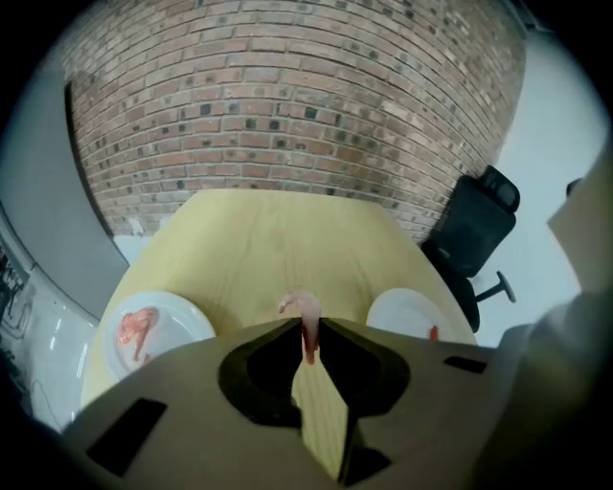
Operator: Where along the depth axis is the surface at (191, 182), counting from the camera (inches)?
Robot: Around 19.9 in
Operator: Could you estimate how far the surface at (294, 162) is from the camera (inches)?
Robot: Around 20.7 in
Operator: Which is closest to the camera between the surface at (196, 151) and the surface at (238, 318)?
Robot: The surface at (238, 318)
